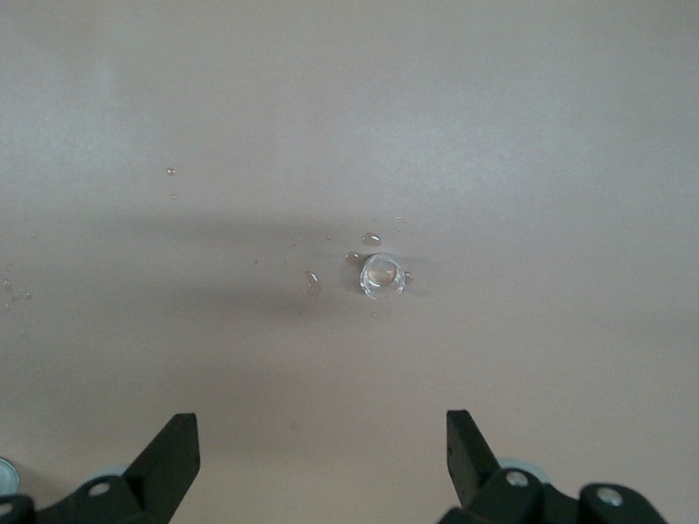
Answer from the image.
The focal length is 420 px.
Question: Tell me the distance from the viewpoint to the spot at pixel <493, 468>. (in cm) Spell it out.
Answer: Eleven centimetres

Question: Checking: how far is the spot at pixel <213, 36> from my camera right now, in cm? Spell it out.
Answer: Fifty centimetres

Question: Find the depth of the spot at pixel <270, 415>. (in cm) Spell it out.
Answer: Fifty-eight centimetres

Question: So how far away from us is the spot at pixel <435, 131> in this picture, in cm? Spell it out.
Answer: Fifty-one centimetres

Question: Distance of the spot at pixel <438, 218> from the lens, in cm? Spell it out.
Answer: Fifty-three centimetres

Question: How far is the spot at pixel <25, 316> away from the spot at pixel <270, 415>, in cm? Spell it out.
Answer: Thirty-six centimetres

